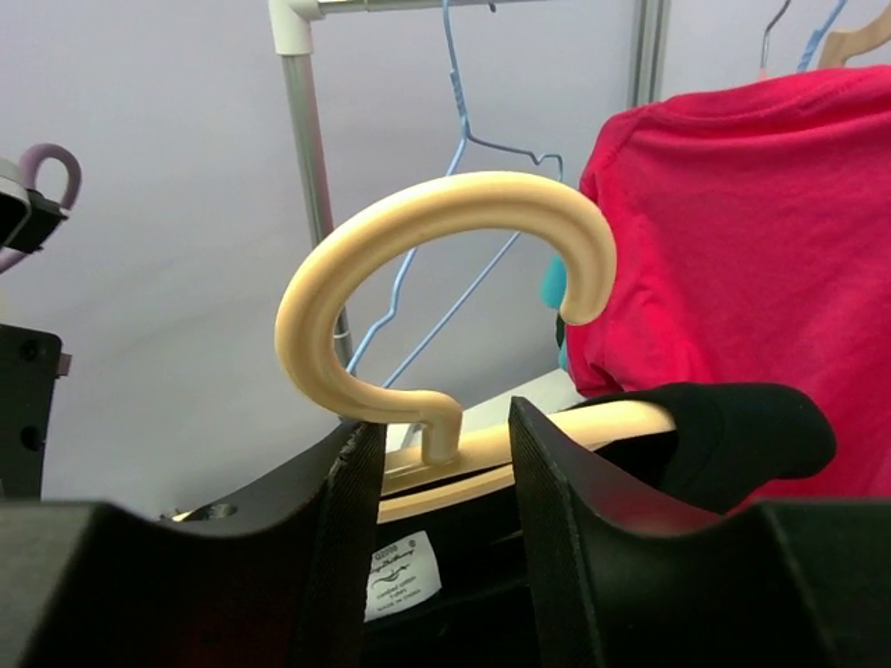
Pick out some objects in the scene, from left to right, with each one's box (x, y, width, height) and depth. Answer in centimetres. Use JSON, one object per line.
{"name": "metal clothes rack", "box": [269, 0, 401, 365], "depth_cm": 35.7}
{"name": "wooden hanger", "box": [274, 173, 401, 349], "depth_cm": 9.2}
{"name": "red shirt", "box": [567, 67, 324, 428], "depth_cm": 39.2}

